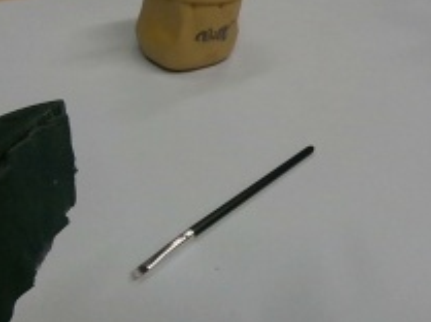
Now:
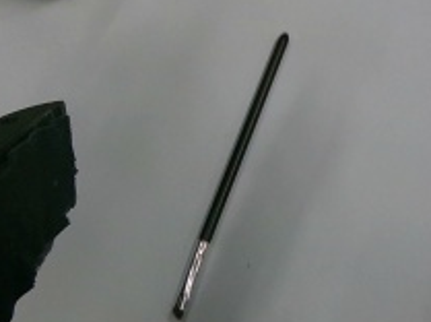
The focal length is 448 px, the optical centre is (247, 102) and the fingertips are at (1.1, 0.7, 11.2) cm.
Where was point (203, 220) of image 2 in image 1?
[199, 222]
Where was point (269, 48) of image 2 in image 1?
[296, 150]
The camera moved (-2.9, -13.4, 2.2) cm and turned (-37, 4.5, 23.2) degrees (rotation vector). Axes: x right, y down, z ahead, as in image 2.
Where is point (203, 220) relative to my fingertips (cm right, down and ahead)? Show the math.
In image 1: (199, 222)
Lens distortion: small
With the camera's turn undone = (199, 222) rotated by (37, -4.5, -23.2) degrees = (153, -53)
Parallax in y = -53 - 220 = -273 px
Pixels from centre = -53 - 102 = -155 px
Depth = (focal length × move down - pixels from centre × move ahead) / parallax = (448 × (-13.4) - (-155) × 2.2) / (-273) = (-6003.2 - (-341)) / (-273) = -5662.2 / (-273) = 20.7 cm
Right of the camera = (x - centre x) × depth / focal length = (203 - 247) × 20.7 / 448 = -2.0 cm
Down from the camera = (y - centre y) × depth / focal length = (220 - 102) × 20.7 / 448 = 5.5 cm
Offset = (right, down, depth) - fingertips = (-2.0, 5.5, 20.7) - (1.1, 0.7, 11.2) = (-3.1, 4.8, 9.5) cm
Between the fingers? no
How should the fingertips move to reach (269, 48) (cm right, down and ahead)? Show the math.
In image 1: (296, 150)
Lens distortion: small
With the camera's turn undone = (296, 150) rotated by (37, -4.5, -23.2) degrees = (216, -177)
Parallax in y = -177 - 48 = -225 px
Pixels from centre = -177 - 102 = -279 px
Depth = (focal length × move down - pixels from centre × move ahead) / parallax = (448 × (-13.4) - (-279) × 2.2) / (-225) = (-6003.2 - (-613.8)) / (-225) = -5389.4 / (-225) = 24.0 cm
Right of the camera = (x - centre x) × depth / focal length = (269 - 247) × 24.0 / 448 = 1.2 cm
Down from the camera = (y - centre y) × depth / focal length = (48 - 102) × 24.0 / 448 = -2.9 cm
Offset = (right, down, depth) - fingertips = (1.2, -2.9, 24.0) - (1.1, 0.7, 11.2) = (0.1, -3.6, 12.8) cm
Between the fingers? no
